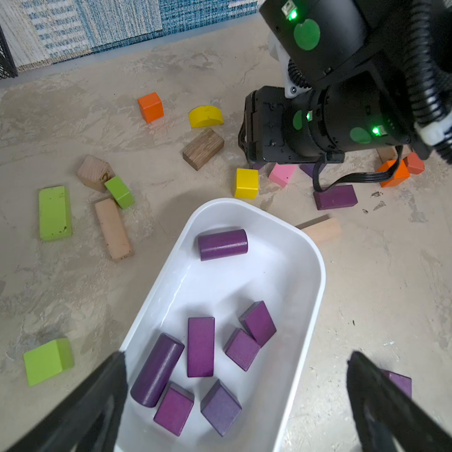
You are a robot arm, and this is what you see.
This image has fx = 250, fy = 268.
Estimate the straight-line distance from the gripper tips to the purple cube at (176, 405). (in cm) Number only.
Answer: 19.8
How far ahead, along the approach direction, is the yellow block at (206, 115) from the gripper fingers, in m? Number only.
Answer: 0.346
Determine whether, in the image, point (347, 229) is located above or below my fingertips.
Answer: above
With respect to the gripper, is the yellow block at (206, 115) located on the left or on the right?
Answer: left
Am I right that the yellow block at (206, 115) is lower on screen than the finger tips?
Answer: no
